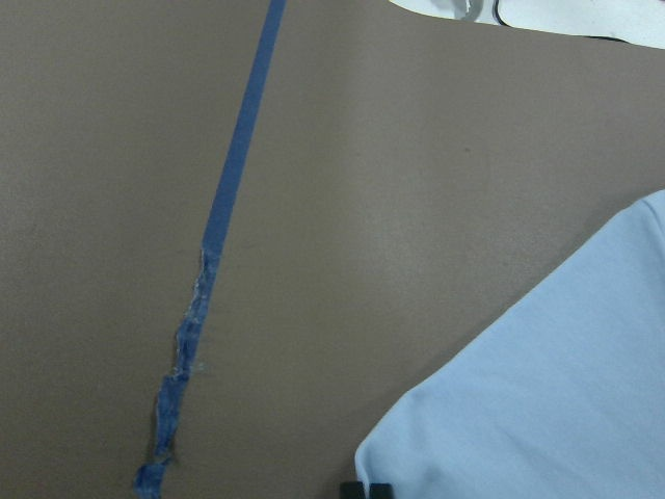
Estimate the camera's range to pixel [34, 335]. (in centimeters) 19.2
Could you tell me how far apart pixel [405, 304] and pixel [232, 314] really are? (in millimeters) 75
